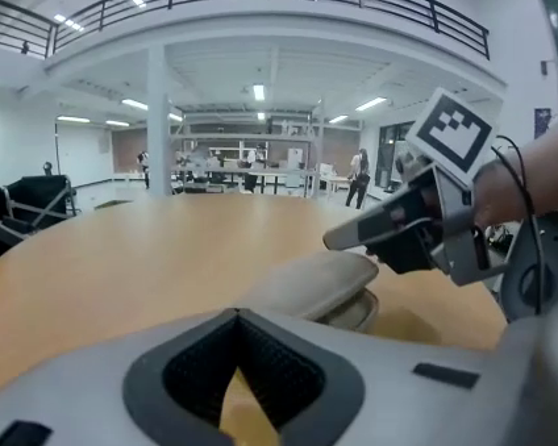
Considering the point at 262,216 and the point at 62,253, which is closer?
the point at 62,253

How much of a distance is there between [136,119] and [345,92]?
5160 mm

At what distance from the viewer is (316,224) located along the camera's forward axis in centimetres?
54.2

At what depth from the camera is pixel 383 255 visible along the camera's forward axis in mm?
212

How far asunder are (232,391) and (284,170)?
2.453 m

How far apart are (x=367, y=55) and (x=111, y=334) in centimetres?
336.0

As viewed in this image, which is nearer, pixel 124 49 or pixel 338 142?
pixel 124 49

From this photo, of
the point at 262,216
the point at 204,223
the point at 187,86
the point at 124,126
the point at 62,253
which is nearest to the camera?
the point at 62,253

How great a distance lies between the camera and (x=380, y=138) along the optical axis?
5.226m

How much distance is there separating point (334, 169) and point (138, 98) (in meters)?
5.621

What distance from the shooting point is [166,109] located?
1.959 metres

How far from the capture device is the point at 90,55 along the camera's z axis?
143.9 centimetres

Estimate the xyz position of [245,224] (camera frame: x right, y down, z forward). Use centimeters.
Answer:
(-8.5, 0.4, 50.3)

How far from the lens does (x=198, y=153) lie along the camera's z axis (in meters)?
2.365

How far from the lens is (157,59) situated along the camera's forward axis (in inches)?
64.54

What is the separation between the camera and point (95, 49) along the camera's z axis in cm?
142.1

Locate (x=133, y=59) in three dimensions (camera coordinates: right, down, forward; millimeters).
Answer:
(-2098, -2546, 1949)

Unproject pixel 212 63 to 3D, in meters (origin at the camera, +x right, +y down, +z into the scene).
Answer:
(-1.000, -2.715, 2.651)

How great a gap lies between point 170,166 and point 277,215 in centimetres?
223.4

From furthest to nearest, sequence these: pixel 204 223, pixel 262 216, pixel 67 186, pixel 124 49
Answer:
pixel 124 49 → pixel 67 186 → pixel 262 216 → pixel 204 223

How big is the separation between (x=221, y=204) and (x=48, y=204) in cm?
135.4

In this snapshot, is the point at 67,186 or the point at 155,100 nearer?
the point at 67,186

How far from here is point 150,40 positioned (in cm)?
153.5
